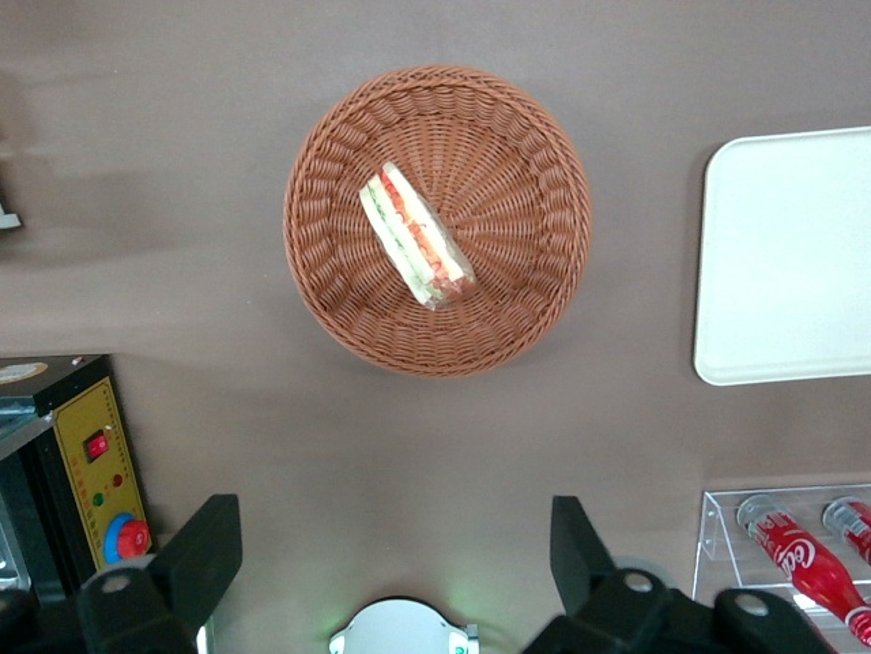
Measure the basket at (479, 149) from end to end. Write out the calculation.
Actual span ~ 29.2 cm
Edge pixels: (437, 66), (437, 376)
Span in the image = 376 - 66 = 310 px
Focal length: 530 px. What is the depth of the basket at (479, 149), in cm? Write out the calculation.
Distance = focal length * actual span / span in the image = 530 * 29.2 / 310 = 49.9 cm
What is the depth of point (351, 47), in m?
0.503
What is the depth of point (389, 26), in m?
0.498
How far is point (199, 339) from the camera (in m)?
0.592
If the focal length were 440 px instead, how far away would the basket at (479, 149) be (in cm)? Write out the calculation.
Distance = focal length * actual span / span in the image = 440 * 29.2 / 310 = 41.4 cm
